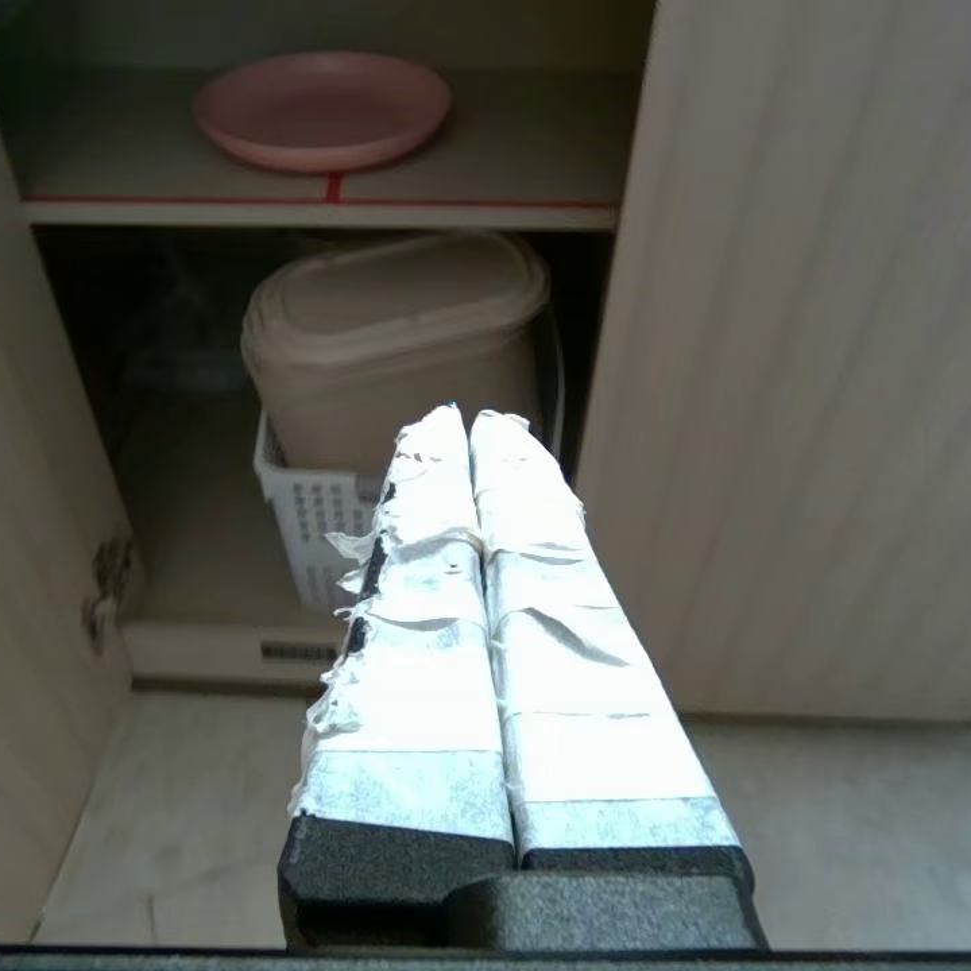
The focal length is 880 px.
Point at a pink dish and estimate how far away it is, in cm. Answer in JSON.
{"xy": [322, 107], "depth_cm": 70.0}
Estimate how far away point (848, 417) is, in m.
0.557
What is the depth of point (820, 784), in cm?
79.6
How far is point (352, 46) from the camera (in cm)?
77.3
